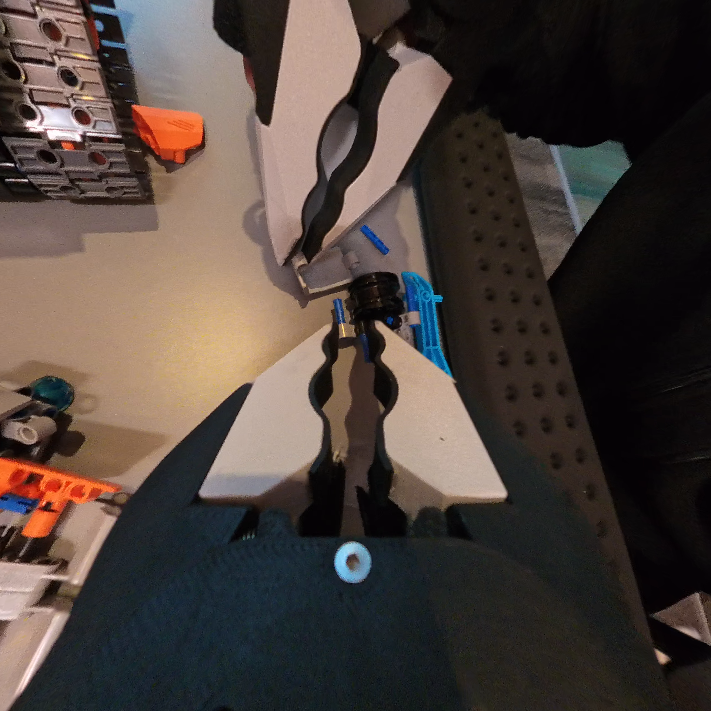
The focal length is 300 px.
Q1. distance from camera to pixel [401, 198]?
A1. 0.224 m from the camera.

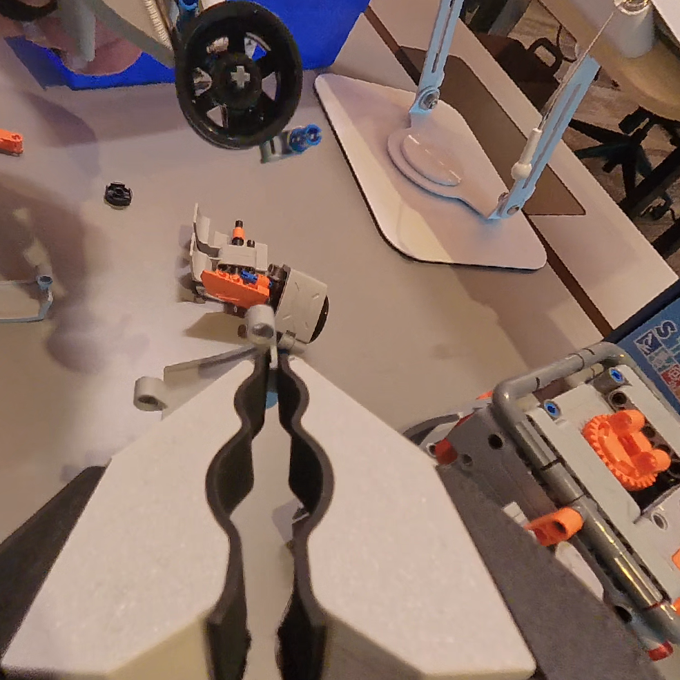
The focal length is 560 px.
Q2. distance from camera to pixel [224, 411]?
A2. 0.106 m from the camera.

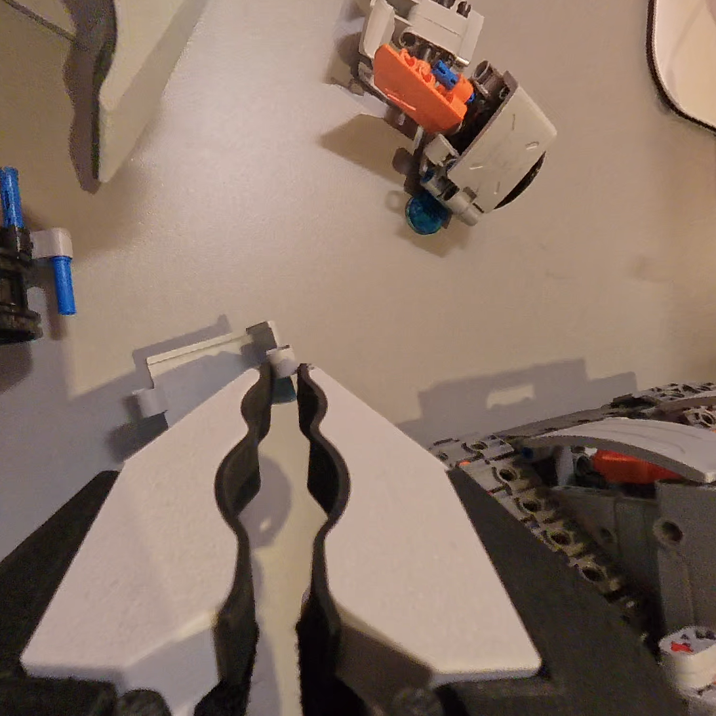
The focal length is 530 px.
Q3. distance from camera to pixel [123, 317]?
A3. 0.163 m from the camera.

